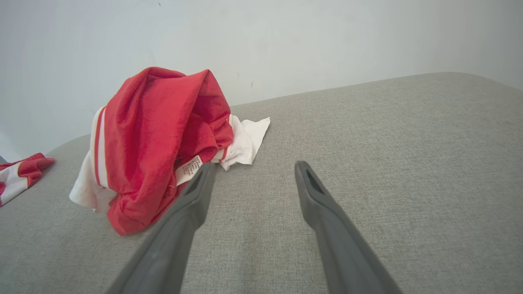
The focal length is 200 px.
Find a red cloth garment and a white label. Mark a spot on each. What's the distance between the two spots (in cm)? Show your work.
Red cloth garment: at (160, 125), depth ~ 19.8 cm
White label: at (186, 172), depth ~ 21.1 cm
Offset in the image plane ~ 5.2 cm
Depth offset = 21.1 - 19.8 = 1.3 cm
Straight-line distance = sqrt(offset in the image plane**2 + depth offset**2) = sqrt(5.2**2 + 1.3**2) = 5.4 cm
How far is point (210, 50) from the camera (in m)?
0.557
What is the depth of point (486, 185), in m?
0.163
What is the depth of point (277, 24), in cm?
50.8
